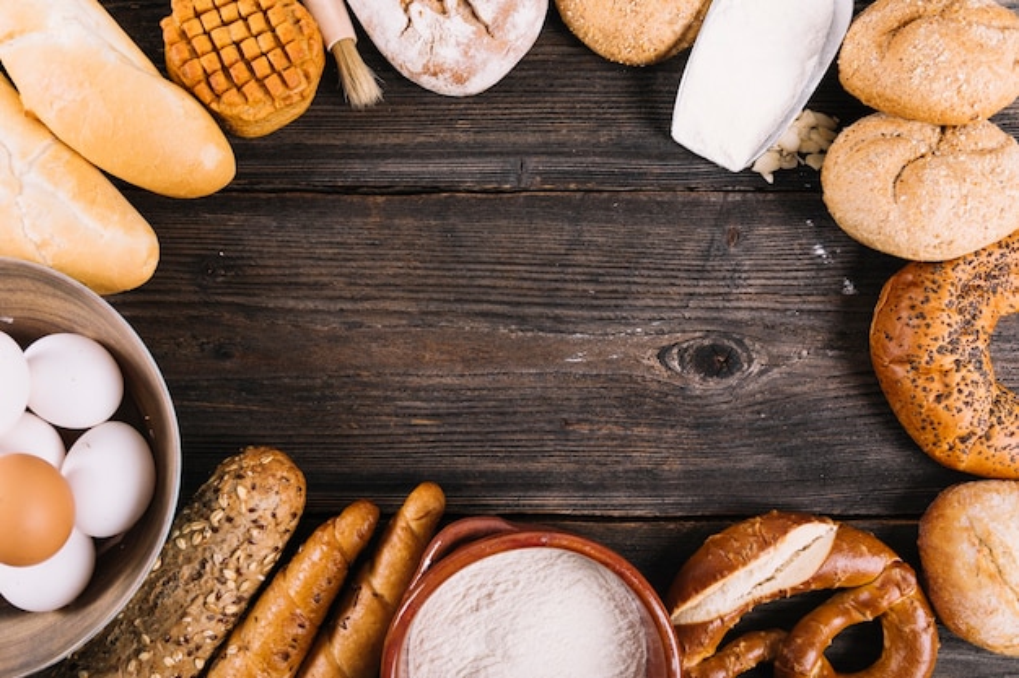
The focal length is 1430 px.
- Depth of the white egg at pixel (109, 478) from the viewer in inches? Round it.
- Approx. 27 inches
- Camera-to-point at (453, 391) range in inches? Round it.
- Approx. 31 inches
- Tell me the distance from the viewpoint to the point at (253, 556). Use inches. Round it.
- Approx. 29 inches
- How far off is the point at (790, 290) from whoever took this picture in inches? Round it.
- Approx. 31 inches
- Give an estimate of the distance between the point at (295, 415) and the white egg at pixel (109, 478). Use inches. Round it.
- Approx. 5 inches
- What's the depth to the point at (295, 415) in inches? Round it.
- Approx. 31 inches
